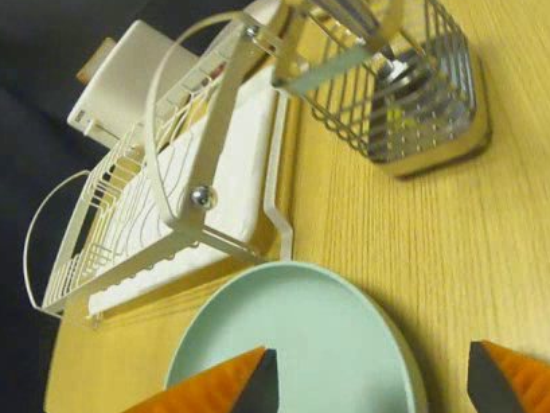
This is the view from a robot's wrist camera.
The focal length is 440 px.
How far back from the lens is the pale green plate at pixel (322, 381) in centimetres? Roughly is fine. Tell me briefly.

I'd estimate 22 cm.

How far back from the lens is pixel (47, 273) in centimetres? Roughly is fine. Tell me briefly.

I'd estimate 100 cm.

How far back from the lens is pixel (123, 240) in centimetres? Roughly is fine. Tell me briefly.

I'd estimate 58 cm.

How far back from the lens is pixel (58, 69) in centimetres? Roughly is fine. Tell me briefly.

I'd estimate 94 cm.

